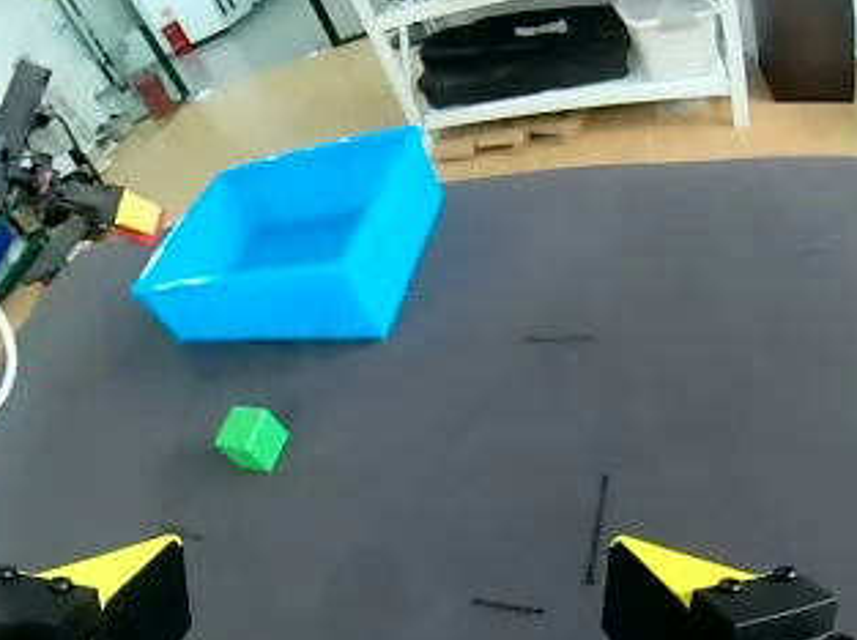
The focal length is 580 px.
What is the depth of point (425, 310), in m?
0.41
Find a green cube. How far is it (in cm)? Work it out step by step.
Pixel: (250, 438)
Endpoints: (221, 422), (283, 453)
Size in pixels = √((283 − 221)² + (453 − 422)²) = 69 px
Physical size ≈ 4.5 cm
Distance = focal length × physical size ÷ size in pixels = 580 × 4.5 ÷ 69 = 37.8 cm
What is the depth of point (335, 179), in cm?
49.5
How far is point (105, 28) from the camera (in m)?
3.68
